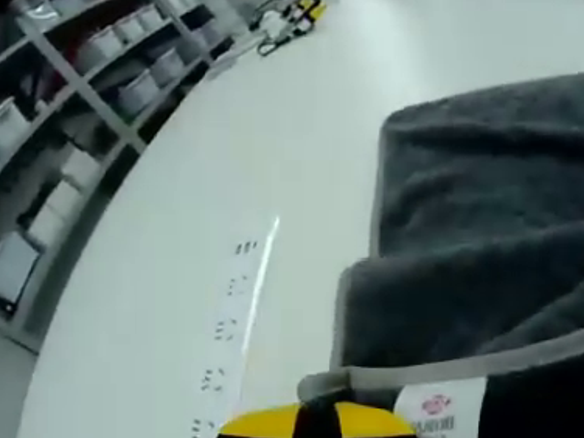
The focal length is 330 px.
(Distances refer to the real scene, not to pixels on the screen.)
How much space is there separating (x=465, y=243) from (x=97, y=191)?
2745 mm

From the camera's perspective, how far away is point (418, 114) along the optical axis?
0.289 meters

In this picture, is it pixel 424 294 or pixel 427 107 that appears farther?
pixel 427 107

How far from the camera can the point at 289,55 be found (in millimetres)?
731

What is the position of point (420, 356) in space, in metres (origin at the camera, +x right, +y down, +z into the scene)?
(0.063, 0.067, 0.145)

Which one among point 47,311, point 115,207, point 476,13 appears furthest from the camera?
point 47,311

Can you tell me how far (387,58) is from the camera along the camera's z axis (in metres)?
0.437

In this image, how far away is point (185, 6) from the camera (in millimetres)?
3052

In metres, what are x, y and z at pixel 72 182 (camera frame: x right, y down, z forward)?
(-1.540, -0.301, 1.949)

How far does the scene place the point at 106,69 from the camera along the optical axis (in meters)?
2.711

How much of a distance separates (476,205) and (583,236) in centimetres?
7.8

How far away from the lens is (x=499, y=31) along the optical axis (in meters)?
0.341

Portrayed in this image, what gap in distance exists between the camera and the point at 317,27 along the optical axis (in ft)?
2.668

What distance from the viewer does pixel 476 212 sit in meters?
0.190

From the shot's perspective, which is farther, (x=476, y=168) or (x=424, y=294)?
(x=476, y=168)

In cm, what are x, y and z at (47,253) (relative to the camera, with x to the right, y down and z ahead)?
(-140.1, 14.9, 150.6)

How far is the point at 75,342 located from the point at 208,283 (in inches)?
12.81

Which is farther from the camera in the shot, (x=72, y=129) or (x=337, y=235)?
(x=72, y=129)

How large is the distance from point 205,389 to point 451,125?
0.296m

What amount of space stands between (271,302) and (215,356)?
0.066 m

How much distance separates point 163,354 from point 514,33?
576 millimetres

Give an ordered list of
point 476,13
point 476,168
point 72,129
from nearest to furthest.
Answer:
point 476,168 < point 476,13 < point 72,129

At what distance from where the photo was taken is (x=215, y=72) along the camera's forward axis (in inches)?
42.15
